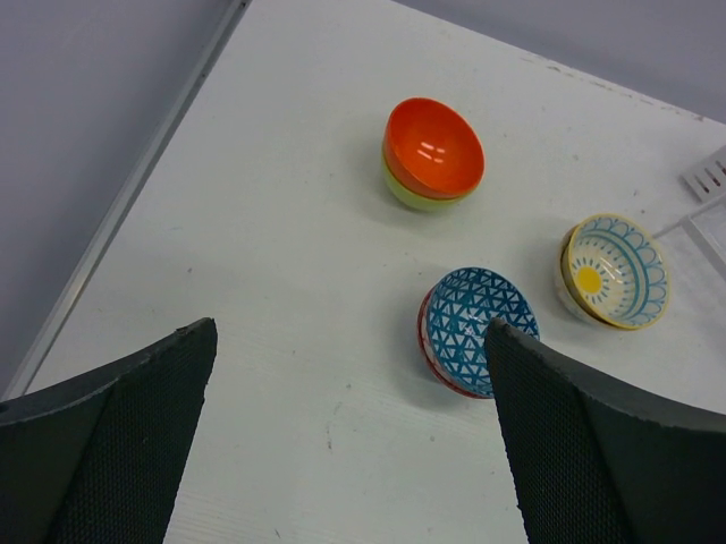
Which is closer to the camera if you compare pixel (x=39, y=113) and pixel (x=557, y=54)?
Pixel (x=39, y=113)
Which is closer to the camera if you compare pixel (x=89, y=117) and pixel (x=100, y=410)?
Pixel (x=100, y=410)
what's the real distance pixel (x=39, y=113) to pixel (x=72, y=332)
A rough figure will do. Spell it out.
One hundred eighty-seven millimetres
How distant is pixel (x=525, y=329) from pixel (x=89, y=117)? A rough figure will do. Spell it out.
Four hundred fifty-nine millimetres
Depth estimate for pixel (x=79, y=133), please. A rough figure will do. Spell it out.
Four hundred eight millimetres
